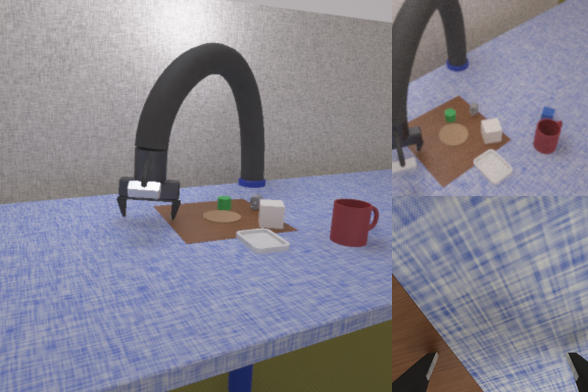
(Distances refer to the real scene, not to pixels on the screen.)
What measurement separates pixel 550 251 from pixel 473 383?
0.137 m

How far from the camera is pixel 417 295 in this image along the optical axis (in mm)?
102

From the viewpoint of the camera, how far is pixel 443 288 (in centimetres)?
10.0

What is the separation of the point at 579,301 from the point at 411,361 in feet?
0.461

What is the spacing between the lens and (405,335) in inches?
4.66

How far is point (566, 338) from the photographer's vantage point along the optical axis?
12.2 cm

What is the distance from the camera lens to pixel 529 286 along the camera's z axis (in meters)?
0.099

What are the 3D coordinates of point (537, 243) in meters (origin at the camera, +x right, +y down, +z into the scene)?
(0.027, -0.028, 0.086)

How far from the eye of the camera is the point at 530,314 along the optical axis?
11.0 cm

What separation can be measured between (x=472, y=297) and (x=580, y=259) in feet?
0.231

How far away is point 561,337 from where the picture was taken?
0.398 feet

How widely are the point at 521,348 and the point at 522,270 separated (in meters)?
0.069

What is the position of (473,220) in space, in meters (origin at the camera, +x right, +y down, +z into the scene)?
(-0.009, -0.038, 0.080)

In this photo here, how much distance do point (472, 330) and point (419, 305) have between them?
0.137 ft

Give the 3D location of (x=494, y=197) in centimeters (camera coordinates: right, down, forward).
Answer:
(0.2, -4.7, 7.5)

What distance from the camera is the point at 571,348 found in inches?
5.05

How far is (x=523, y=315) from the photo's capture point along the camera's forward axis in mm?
111
